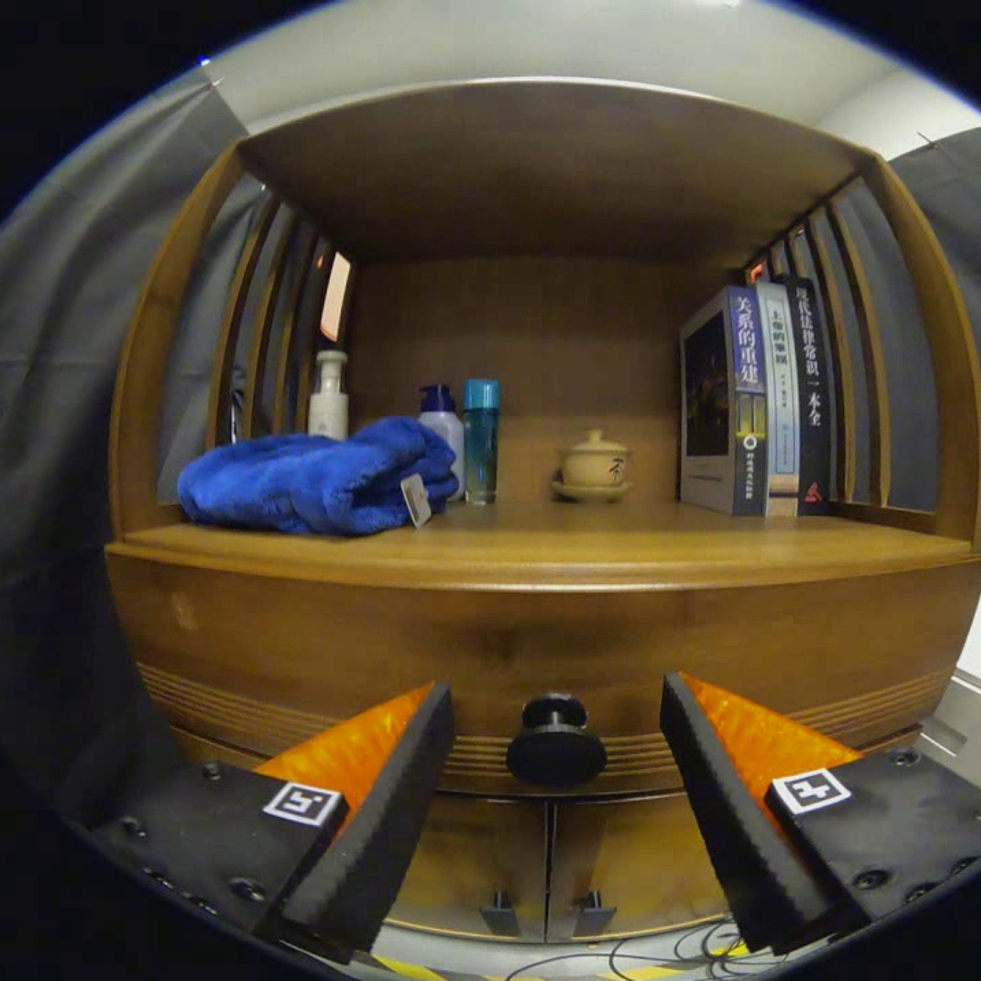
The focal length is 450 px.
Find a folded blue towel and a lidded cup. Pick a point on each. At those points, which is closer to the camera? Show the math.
Folded blue towel: pixel (316, 479), depth ~ 22.6 cm
Lidded cup: pixel (594, 465), depth ~ 47.9 cm
Comparison: 22.6 < 47.9
Closer to the camera: folded blue towel
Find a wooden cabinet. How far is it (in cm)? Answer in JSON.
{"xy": [542, 643], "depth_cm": 19.2}
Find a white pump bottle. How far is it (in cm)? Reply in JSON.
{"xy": [329, 397], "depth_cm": 44.8}
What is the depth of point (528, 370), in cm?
56.0
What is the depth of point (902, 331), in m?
0.277
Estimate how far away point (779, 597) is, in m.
0.196
